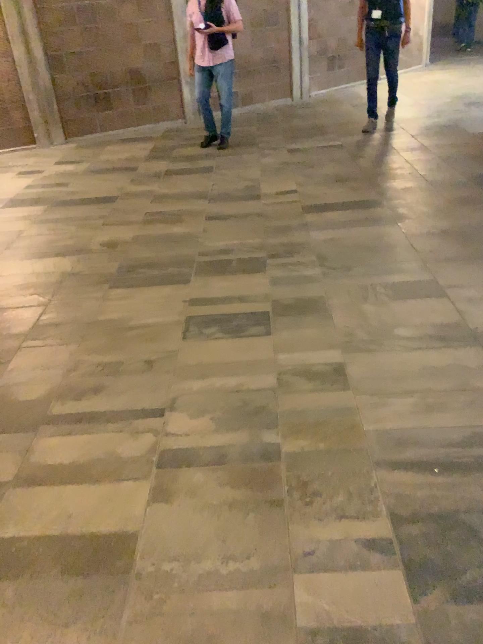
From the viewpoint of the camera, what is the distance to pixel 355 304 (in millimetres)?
2783

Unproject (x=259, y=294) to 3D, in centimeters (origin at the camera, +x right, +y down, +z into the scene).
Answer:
(10, -11, 297)

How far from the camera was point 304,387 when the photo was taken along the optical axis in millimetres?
2227

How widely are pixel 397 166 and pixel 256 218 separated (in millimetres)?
1714

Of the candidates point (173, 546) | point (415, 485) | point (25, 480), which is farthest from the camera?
point (25, 480)

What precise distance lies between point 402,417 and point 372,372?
30 cm

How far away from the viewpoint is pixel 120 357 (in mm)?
2537

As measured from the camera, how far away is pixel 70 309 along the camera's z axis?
301cm

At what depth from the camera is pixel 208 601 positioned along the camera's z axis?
145cm

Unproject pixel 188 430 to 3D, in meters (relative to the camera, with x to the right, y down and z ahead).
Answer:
(-0.20, 0.44, 2.06)

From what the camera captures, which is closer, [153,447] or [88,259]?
[153,447]

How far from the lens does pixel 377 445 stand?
1.90m

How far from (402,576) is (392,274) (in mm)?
1892

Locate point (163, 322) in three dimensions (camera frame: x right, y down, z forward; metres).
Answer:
(-0.40, 0.04, 2.80)

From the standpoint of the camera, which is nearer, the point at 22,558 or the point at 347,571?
the point at 347,571

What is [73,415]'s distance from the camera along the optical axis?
2.19 metres

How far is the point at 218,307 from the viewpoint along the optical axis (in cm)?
289

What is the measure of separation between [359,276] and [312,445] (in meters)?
1.38

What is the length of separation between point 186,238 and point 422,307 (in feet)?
5.78

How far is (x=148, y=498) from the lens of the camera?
1.78 m

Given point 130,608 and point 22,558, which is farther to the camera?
point 22,558

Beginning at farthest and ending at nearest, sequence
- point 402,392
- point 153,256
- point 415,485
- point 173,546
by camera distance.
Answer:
point 153,256, point 402,392, point 415,485, point 173,546

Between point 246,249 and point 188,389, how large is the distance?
150 cm
